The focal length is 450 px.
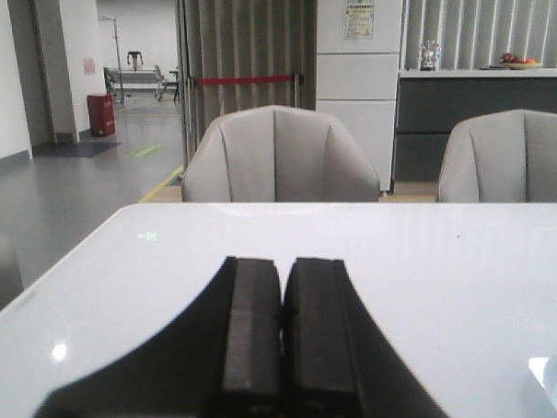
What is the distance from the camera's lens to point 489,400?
15.90 inches

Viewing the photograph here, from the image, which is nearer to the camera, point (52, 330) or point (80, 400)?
point (80, 400)

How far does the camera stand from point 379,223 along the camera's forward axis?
0.827m

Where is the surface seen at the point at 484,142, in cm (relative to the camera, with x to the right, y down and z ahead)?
(50.9, -16.5, 110.6)

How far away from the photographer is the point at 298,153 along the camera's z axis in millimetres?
1228

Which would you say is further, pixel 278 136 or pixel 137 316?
pixel 278 136

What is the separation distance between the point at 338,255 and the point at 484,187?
1.940 feet

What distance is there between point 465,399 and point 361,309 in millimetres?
373

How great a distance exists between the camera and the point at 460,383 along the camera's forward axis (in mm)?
426

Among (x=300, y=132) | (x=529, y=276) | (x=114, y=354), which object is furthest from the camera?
(x=300, y=132)

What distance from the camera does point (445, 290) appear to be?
1.931ft

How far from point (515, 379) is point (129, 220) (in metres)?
0.679

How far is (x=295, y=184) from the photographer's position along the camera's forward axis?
1.236 metres

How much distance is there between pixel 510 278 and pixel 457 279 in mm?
73

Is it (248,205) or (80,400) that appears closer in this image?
(80,400)

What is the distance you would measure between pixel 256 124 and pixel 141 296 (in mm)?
744

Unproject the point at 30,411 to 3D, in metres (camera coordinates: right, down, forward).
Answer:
(-0.214, 0.174, 0.403)

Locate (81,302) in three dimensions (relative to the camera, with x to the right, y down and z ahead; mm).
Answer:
(-246, 116, 577)

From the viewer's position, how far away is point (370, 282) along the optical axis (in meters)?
0.614

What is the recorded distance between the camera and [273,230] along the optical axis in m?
0.800

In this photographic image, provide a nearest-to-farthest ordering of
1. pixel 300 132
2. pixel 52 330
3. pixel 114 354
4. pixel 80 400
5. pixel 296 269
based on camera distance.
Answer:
1. pixel 80 400
2. pixel 296 269
3. pixel 114 354
4. pixel 52 330
5. pixel 300 132

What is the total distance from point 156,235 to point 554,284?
60.8 centimetres

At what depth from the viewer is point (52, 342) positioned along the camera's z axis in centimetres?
50.0
